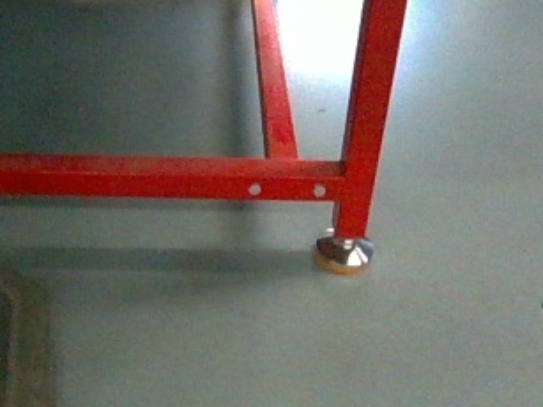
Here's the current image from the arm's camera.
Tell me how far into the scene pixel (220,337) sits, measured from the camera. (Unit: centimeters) Roughly 87.3cm.
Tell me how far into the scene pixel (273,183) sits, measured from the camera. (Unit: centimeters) Roughly 90.4cm.
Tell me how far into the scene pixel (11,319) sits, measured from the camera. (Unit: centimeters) Roughly 83.0cm.
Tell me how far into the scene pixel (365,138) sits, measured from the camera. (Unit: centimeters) Roughly 87.1cm.
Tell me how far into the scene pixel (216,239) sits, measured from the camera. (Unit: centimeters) Roughly 102.3cm.
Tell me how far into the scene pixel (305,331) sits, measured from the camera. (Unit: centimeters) Roughly 89.3cm.
